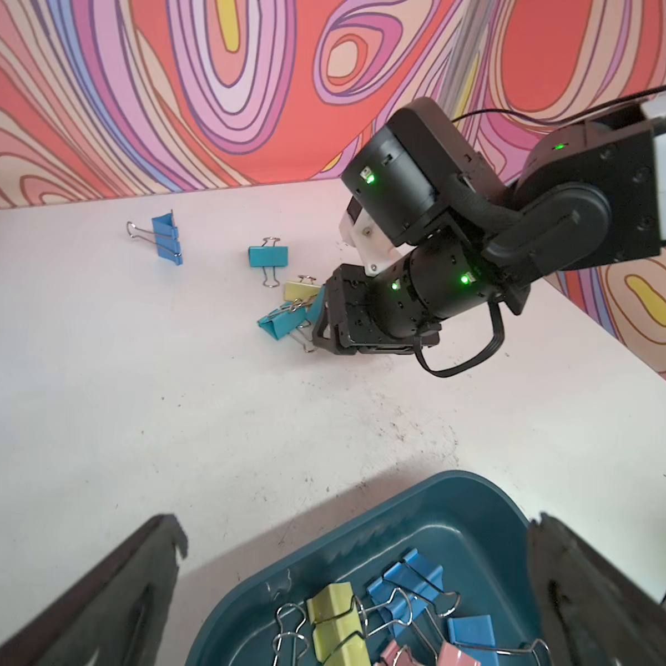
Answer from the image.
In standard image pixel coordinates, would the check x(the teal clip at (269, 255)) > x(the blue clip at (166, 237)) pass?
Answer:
yes
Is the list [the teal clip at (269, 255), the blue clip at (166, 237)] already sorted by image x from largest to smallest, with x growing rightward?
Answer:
yes
